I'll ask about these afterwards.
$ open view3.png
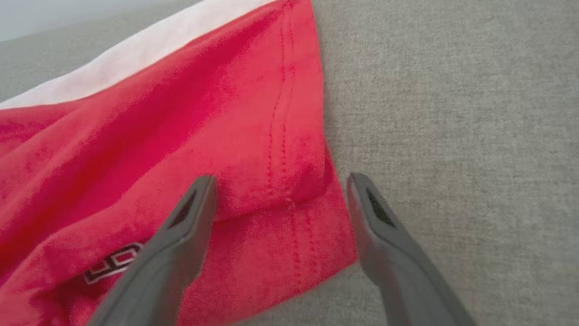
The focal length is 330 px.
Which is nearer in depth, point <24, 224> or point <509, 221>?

Point <509, 221> is in front.

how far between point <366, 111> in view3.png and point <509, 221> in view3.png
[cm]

Somewhere around 6.7 cm.

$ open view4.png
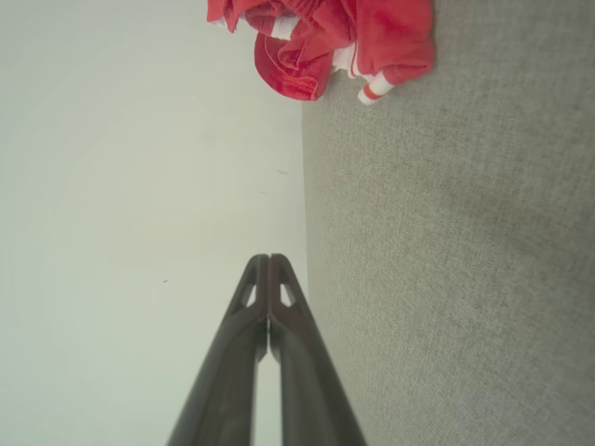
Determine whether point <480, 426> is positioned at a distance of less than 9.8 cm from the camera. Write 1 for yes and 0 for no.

0

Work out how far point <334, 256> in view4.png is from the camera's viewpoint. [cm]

Looks like 32.8 cm.

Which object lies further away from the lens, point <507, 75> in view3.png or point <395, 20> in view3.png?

The farther one is point <395, 20> in view3.png.

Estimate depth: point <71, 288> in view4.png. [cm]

About 56.5 cm from the camera.

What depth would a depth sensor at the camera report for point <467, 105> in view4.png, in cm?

The depth is 14.3 cm.

